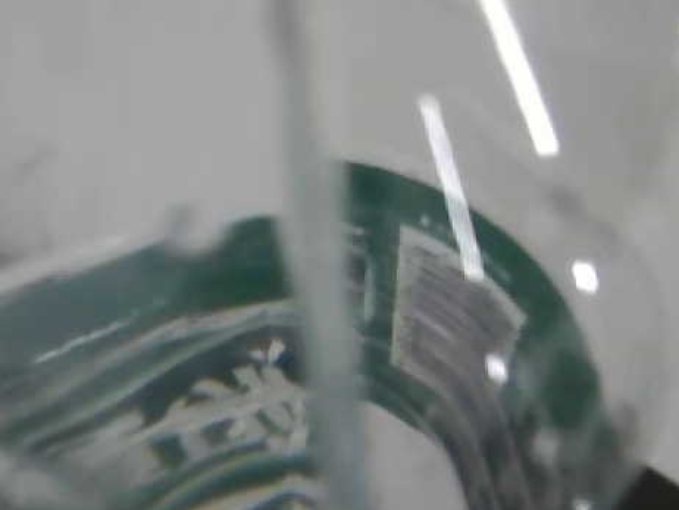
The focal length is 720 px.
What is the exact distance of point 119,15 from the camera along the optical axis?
30.6cm

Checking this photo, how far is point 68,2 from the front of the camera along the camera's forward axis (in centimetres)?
30.7

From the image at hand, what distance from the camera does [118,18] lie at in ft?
1.00

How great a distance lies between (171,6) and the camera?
31.2 centimetres

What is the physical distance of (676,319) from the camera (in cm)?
34.5

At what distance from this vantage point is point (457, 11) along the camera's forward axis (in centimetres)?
34.0

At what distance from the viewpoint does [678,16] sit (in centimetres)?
35.5

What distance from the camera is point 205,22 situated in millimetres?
311
